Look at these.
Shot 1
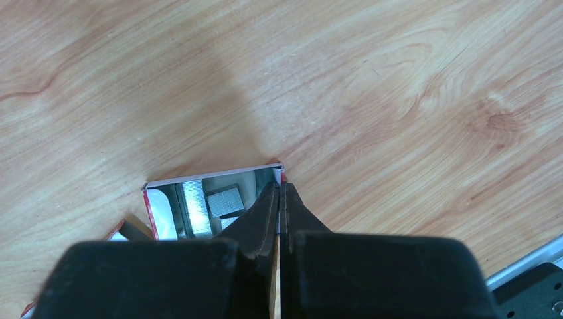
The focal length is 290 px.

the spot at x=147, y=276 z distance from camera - 3 cm
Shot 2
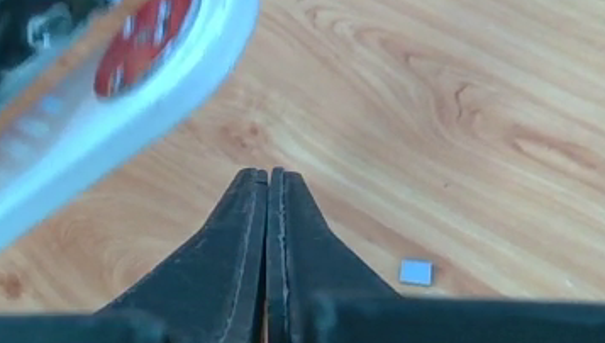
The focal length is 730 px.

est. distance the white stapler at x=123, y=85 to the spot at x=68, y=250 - 35 cm
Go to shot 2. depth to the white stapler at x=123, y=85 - 12 cm
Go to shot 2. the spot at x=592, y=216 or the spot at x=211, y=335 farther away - the spot at x=592, y=216
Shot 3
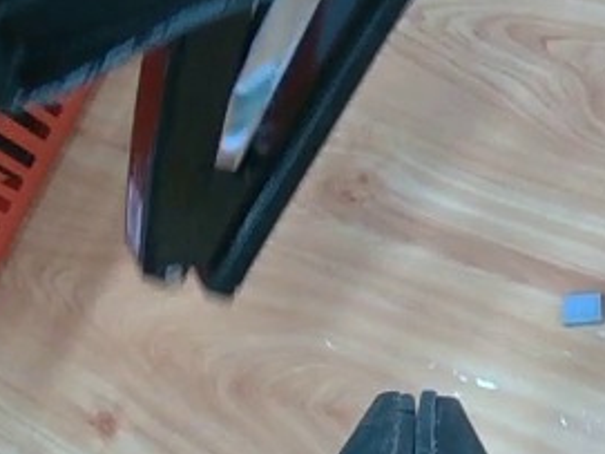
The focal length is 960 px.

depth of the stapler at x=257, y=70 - 28 cm
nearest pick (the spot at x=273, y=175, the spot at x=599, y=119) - the spot at x=273, y=175
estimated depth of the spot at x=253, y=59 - 28 cm
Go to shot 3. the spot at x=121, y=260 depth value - 53 cm
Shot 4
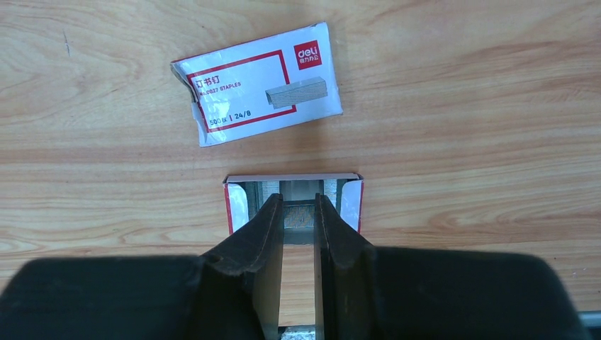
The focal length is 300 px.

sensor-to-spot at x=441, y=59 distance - 14 cm
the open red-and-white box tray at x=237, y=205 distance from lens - 16 cm
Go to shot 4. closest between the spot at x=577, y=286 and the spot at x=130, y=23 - the spot at x=130, y=23
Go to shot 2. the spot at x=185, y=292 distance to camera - 8 cm
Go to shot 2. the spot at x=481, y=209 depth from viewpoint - 43 cm
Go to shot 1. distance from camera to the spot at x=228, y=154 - 14 cm
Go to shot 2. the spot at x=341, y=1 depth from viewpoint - 49 cm
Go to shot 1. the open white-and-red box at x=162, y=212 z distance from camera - 14 cm
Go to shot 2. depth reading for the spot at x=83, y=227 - 46 cm
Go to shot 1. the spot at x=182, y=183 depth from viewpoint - 14 cm
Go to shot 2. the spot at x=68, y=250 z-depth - 45 cm
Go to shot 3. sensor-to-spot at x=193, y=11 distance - 25 cm
